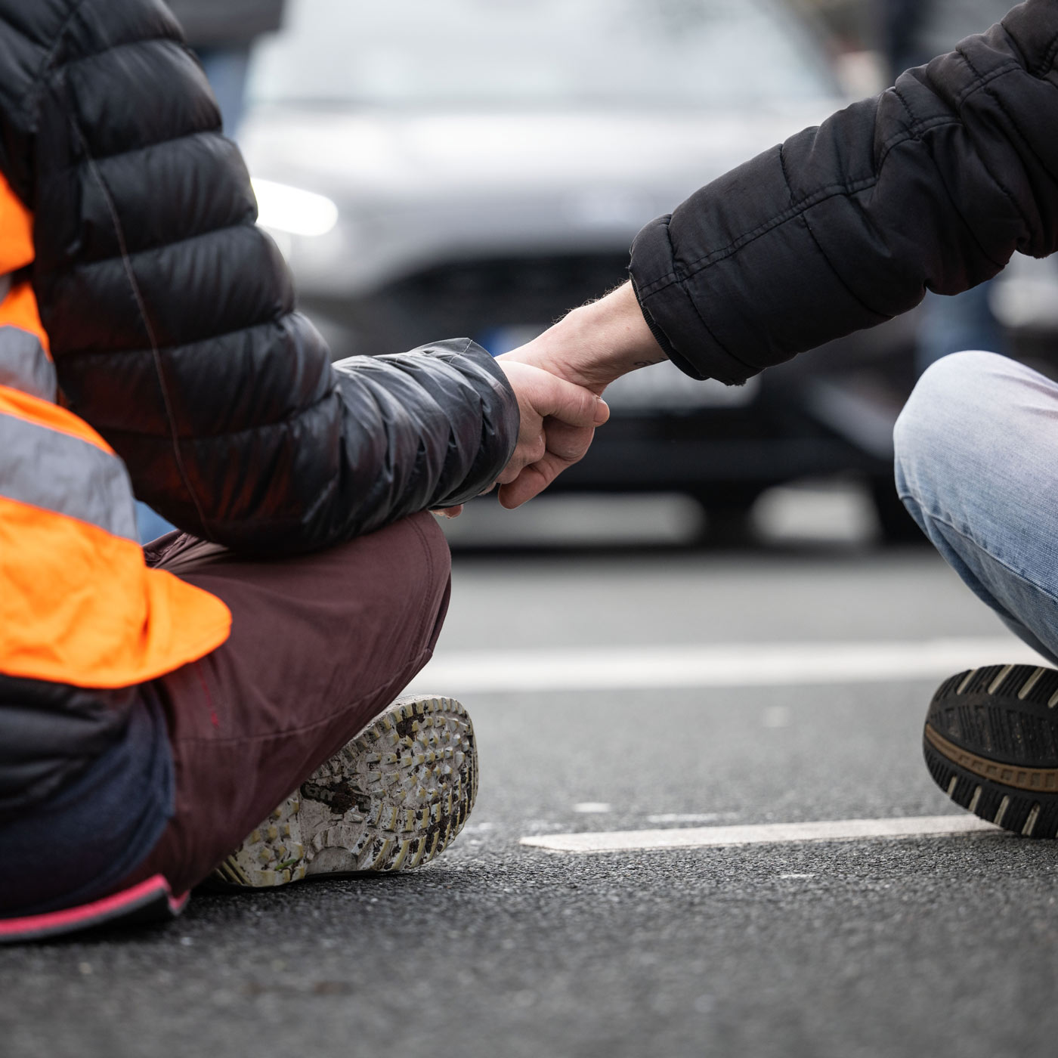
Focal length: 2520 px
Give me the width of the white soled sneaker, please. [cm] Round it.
10
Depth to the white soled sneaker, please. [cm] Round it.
192
